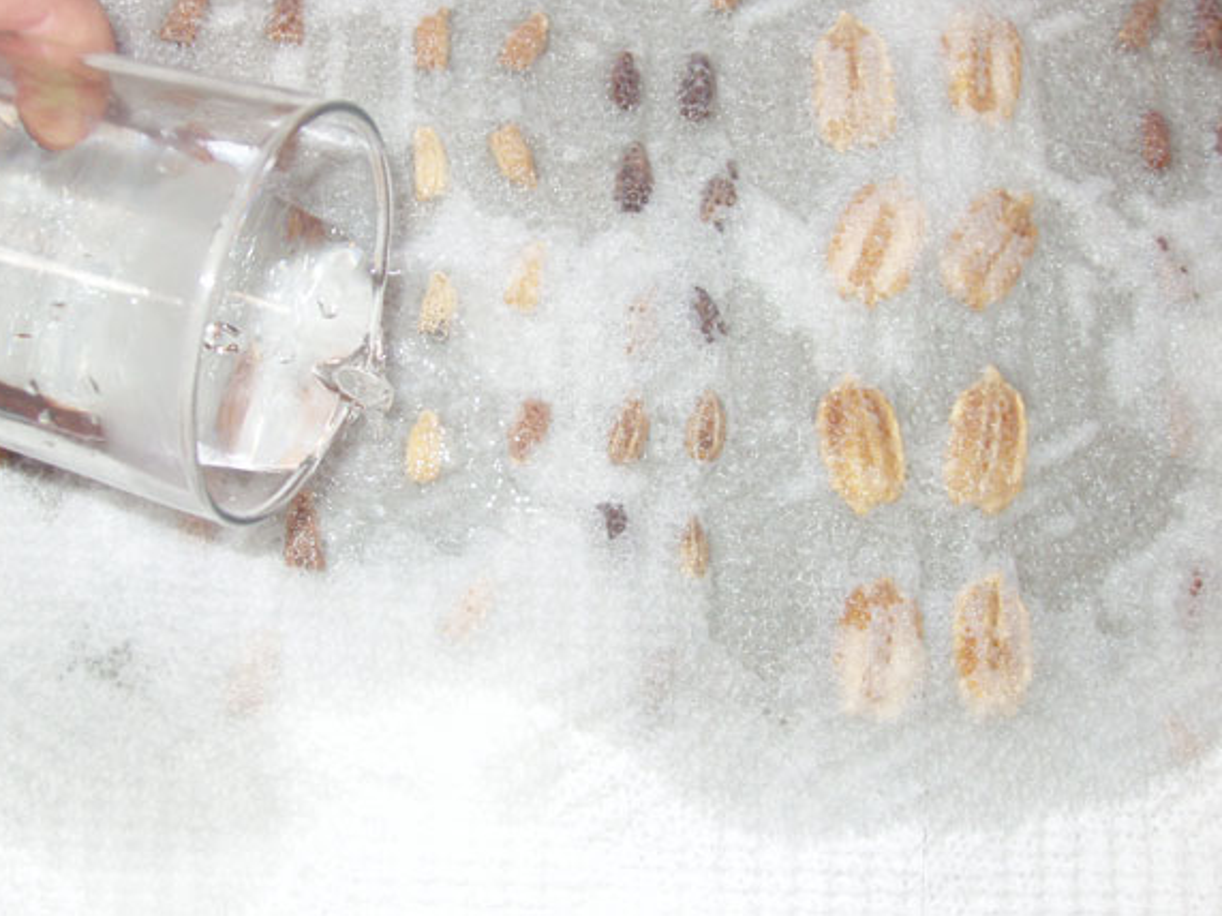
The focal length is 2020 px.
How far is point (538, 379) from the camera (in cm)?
21.9
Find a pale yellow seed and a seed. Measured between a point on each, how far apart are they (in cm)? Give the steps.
Pale yellow seed: pixel (991, 647), depth ≈ 21.6 cm
Seed: pixel (987, 446), depth ≈ 21.8 cm
Offset across the image ≈ 2.1 cm
Depth offset = 21.8 − 21.6 = 0.2 cm
Total distance = √(offset across the image² + depth offset²) = √(2.1² + 0.2²) = 2.1 cm
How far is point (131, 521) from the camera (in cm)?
21.8
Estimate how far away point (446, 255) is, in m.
0.222
